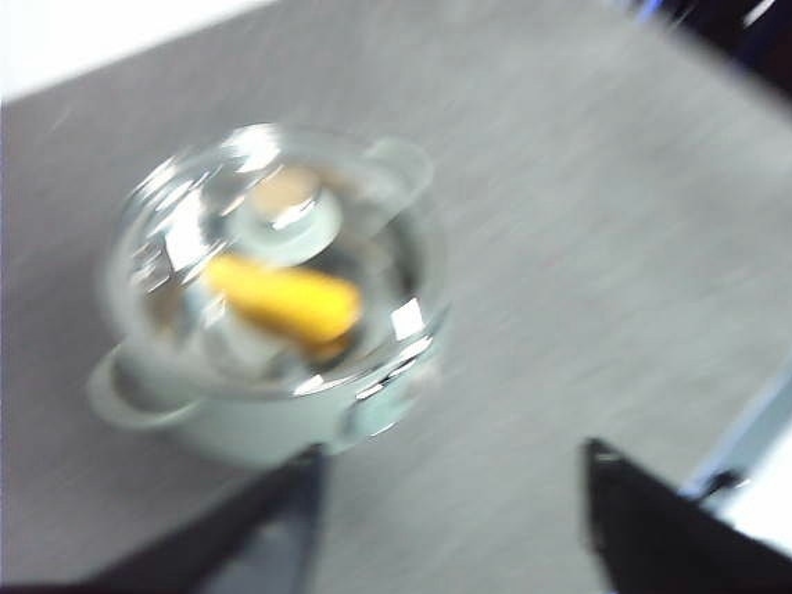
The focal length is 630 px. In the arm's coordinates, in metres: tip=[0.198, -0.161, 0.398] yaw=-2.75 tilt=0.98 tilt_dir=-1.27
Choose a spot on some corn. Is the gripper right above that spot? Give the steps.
Corn: pixel (285, 297)
Going straight down, the gripper lands: below the image
Error right in the image ≈ -0.099 m
Error up in the image ≈ 0.254 m
Image right, in the arm's axes = (cos(yaw), sin(yaw)) = (cos(-2.75), sin(-2.75)) = (-0.924, -0.382)
Image up, in the arm's axes = (-sin(yaw), cos(yaw)) = (0.382, -0.924)
Move = error right · image right + error up · image up = -0.099 · (-0.924, -0.382) + 0.254 · (0.382, -0.924) = (0.189, -0.197) m
Target = tip + move = (0.198, -0.161) + (0.189, -0.197) = (0.387, -0.358) m
Length of the move = √(0.189² + (-0.197)²) = 0.273 m
Lined up (within 0.02 m)? 0.273 ≥ 0.02, so no
